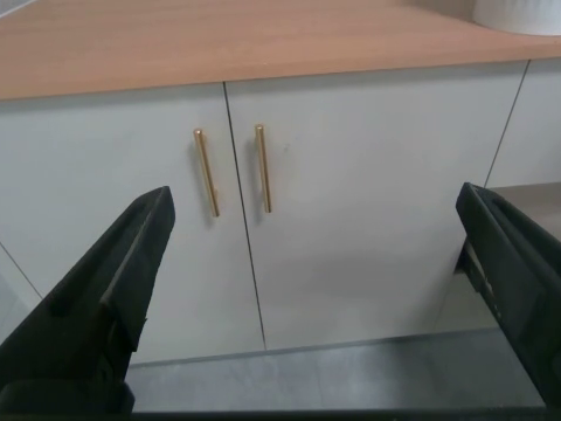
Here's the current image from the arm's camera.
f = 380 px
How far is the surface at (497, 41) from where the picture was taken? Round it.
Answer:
Around 19 inches.
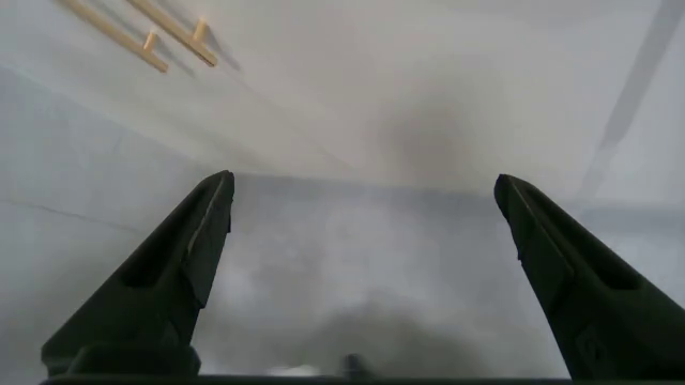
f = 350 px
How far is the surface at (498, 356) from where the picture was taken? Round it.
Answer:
Around 26 inches.
